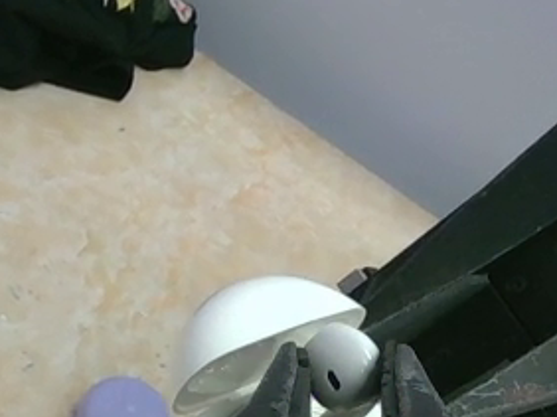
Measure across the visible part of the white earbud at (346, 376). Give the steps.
Actual span ~ 1.5 cm
Edge pixels: (337, 325), (351, 405)
Span in the image = sqrt((351 - 337)**2 + (405 - 325)**2) = 81 px
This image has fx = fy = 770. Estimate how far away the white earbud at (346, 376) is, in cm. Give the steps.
Depth = focal length * actual span / span in the image = 770 * 1.5 / 81 = 14.3 cm
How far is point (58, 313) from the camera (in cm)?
45.3
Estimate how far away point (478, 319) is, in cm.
22.6
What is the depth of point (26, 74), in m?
0.562
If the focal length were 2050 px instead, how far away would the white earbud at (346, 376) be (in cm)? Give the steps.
Depth = focal length * actual span / span in the image = 2050 * 1.5 / 81 = 38.0 cm
